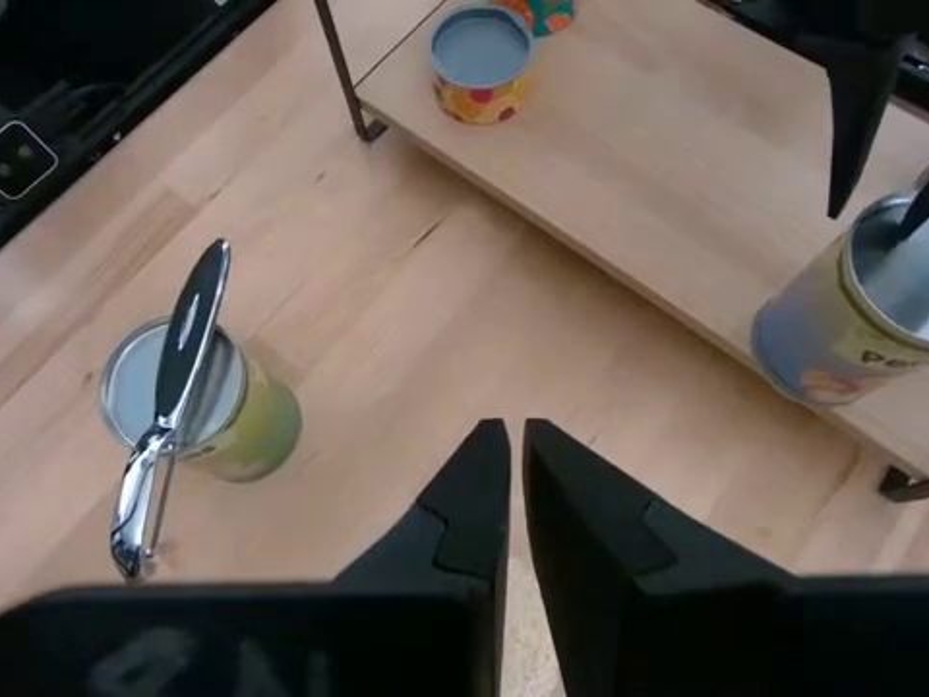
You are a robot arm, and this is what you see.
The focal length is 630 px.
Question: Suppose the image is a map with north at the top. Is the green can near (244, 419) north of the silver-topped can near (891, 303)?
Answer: no

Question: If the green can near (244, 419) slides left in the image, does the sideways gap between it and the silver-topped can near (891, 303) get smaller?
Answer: no

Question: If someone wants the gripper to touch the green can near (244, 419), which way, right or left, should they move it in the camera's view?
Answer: left

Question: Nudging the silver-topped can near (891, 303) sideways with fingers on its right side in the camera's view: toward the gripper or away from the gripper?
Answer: toward the gripper

